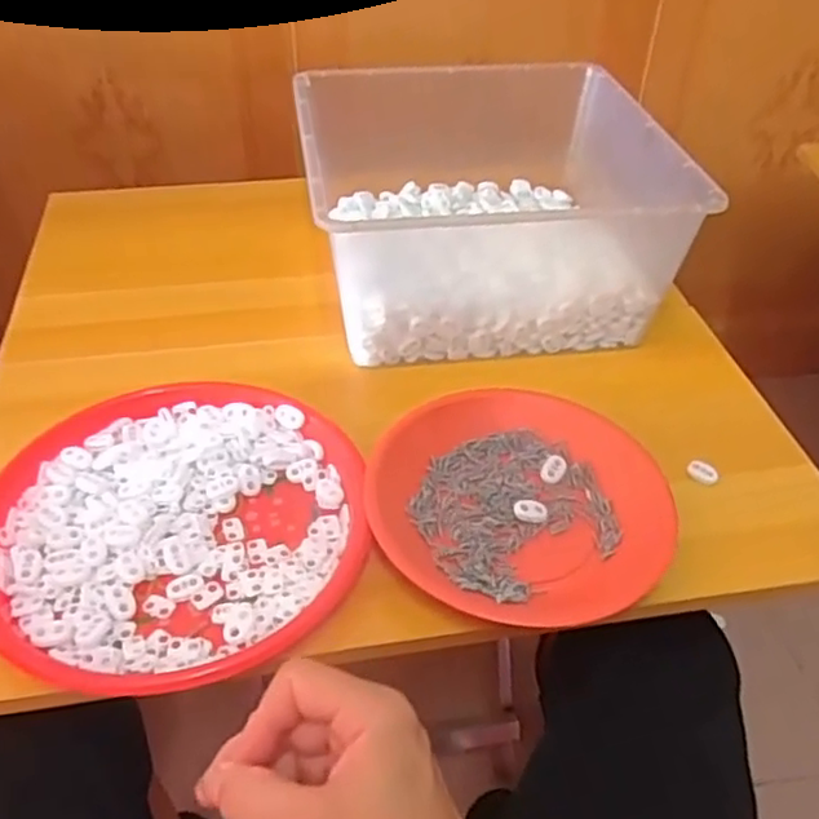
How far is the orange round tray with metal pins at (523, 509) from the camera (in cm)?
52.4
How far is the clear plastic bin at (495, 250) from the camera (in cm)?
68.8
